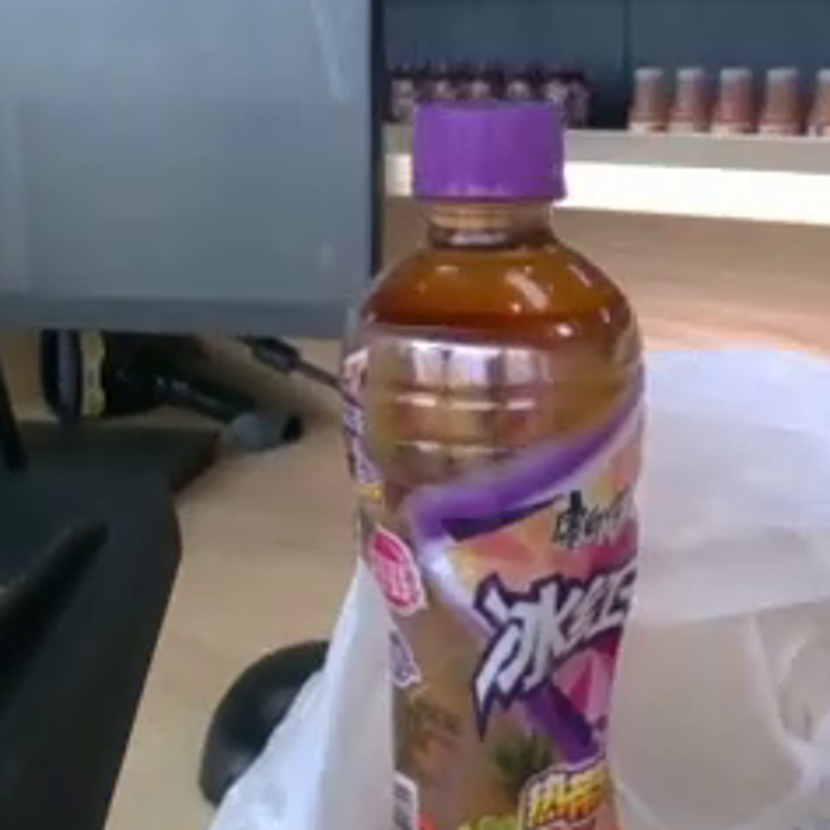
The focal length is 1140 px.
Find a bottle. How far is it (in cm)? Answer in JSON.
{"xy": [495, 383], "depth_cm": 22.1}
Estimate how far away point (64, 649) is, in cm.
9.4
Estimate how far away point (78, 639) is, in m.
0.096
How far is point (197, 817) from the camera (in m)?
0.381
